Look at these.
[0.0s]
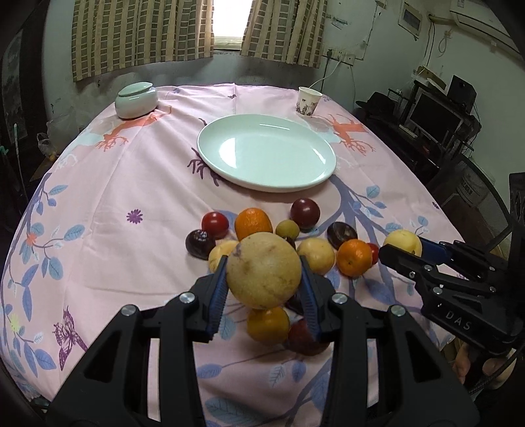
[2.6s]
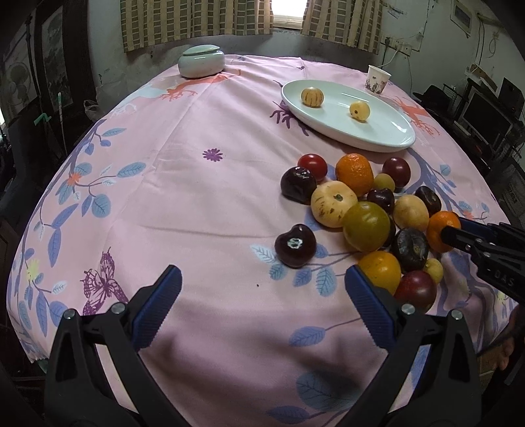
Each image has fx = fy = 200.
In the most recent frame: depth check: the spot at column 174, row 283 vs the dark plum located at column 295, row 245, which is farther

The dark plum located at column 295, row 245.

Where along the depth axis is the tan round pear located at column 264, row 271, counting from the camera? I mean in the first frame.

3.6 in, roughly.

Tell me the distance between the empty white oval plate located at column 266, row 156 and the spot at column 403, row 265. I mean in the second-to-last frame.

It's about 11.8 in.

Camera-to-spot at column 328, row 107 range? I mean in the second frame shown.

Estimated at 13.3 in.

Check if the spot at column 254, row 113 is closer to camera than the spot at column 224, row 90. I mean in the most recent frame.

Yep

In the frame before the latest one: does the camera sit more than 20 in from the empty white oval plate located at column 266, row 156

Nope

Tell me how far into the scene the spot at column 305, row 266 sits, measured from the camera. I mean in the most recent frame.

I'd say 6.2 in.

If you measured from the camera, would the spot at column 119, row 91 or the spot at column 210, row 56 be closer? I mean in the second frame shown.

Pretty sure it's the spot at column 210, row 56.

